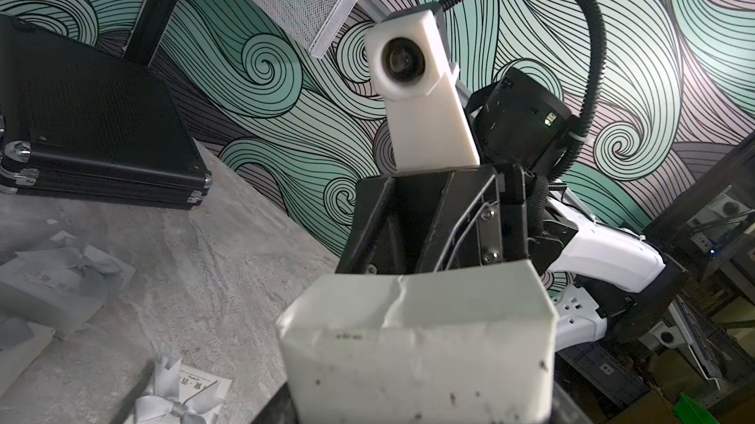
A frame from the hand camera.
The forward offset of the box at (51, 285) from the gripper's fingertips along the gripper's pointing direction is 17 cm.
I need to move sideways to line up with the box at (51, 285), and the move is 33 cm left.
